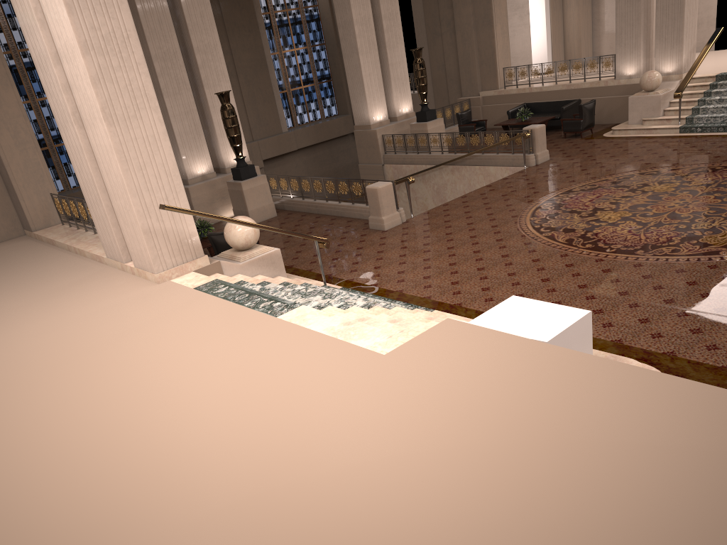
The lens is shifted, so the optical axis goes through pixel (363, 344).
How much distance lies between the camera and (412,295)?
8589 mm

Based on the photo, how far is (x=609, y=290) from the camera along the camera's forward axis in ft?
24.9

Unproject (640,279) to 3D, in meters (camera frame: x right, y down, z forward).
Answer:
(3.42, -0.80, 7.73)

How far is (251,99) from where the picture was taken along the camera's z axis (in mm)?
22292

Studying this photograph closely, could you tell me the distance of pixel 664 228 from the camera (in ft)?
30.2

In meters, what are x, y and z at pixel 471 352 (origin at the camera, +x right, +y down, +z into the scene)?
(0.83, 0.06, 4.77)

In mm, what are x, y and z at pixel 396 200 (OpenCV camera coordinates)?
(624, -2719, 11823)

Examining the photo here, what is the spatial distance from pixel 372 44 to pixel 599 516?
1667 cm

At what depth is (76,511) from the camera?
3850 mm

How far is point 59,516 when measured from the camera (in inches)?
151

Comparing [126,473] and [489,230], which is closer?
[126,473]

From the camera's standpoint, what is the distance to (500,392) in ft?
13.7

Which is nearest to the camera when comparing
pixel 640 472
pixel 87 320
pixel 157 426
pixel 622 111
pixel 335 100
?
pixel 640 472

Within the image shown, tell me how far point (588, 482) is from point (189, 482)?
2358mm

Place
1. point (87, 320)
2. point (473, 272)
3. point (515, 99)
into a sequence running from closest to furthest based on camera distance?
point (87, 320) → point (473, 272) → point (515, 99)

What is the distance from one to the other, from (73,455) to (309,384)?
1749 millimetres

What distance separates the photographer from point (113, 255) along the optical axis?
8.77m

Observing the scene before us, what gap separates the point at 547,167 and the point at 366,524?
12317 mm

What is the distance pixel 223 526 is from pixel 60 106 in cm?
668

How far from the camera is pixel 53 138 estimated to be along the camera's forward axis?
1904cm

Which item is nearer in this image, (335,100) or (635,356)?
(635,356)

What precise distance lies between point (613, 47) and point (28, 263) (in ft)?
67.6

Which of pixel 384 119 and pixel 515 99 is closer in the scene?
pixel 384 119
